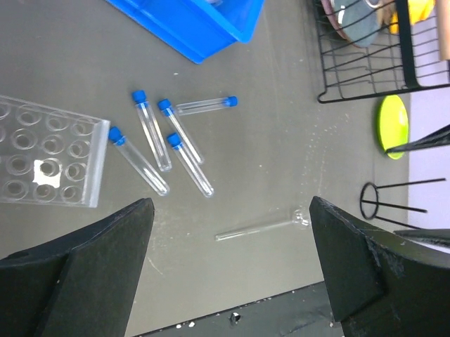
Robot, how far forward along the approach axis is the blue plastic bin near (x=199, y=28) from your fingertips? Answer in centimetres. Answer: About 19.6 cm, forward only.
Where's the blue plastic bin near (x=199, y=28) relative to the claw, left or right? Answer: Confirmed: left.
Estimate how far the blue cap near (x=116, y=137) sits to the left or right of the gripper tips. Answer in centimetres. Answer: Best guess: 11.0 cm to the left.
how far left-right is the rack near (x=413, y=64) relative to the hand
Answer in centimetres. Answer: Best guess: 22.6 cm to the right.
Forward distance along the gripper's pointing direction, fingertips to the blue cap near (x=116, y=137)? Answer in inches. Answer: 4.4 in.
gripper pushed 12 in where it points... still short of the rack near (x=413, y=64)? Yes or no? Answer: no
